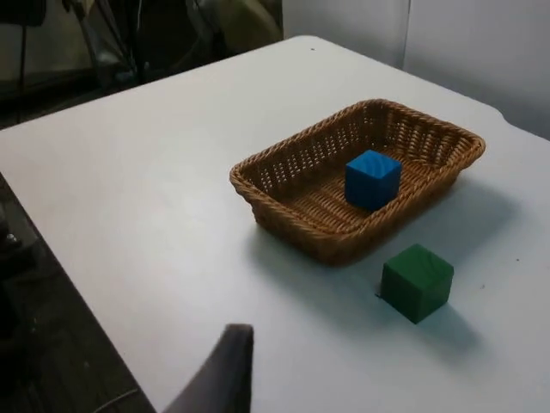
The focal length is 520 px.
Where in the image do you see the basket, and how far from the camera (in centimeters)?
(284,211), 56.4 centimeters

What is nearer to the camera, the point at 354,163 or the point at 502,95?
the point at 354,163

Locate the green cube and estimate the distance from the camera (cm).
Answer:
[417,280], 50.2 cm

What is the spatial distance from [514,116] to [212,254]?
59.6 centimetres

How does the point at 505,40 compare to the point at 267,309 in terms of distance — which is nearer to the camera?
the point at 267,309

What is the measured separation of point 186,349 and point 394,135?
438mm

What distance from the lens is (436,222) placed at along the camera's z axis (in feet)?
2.129

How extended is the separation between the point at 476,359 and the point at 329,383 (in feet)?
0.459

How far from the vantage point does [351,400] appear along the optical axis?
46.2 cm

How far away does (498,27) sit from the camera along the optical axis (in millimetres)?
856

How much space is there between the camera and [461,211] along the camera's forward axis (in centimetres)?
66.4

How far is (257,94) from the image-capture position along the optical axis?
0.943m

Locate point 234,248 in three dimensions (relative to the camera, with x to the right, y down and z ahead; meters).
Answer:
(-0.048, 0.032, 0.623)

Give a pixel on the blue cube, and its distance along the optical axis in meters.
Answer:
(371, 178), 0.616 meters

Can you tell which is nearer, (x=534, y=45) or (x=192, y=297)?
(x=192, y=297)

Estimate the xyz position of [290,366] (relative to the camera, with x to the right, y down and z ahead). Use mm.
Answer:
(16, 136, 492)

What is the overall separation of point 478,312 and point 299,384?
0.656 ft

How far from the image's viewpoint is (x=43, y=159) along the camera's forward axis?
0.791m

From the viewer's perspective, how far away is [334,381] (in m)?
0.478

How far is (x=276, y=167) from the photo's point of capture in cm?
67.4
